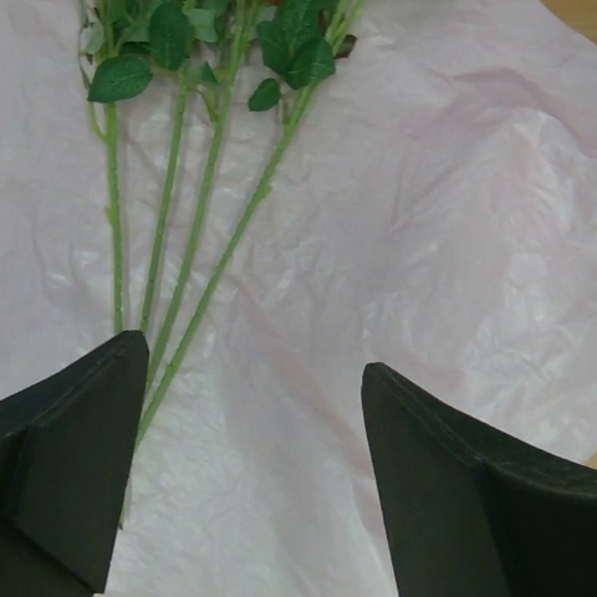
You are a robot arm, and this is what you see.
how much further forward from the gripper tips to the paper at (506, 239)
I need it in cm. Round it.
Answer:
16 cm
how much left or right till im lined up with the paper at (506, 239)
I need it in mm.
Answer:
right by 157 mm
